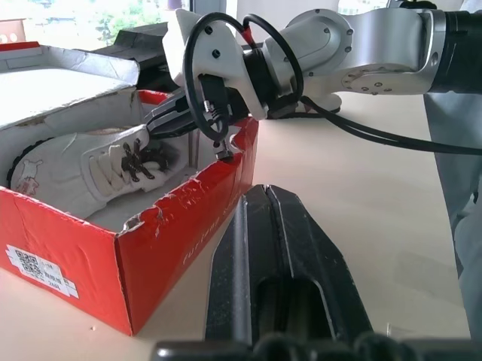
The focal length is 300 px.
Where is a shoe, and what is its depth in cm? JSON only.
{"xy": [76, 172], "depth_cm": 18.3}
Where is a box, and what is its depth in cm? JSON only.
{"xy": [134, 233], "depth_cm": 11.2}
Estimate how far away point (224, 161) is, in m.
0.18
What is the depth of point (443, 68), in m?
0.20
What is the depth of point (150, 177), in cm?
22.6
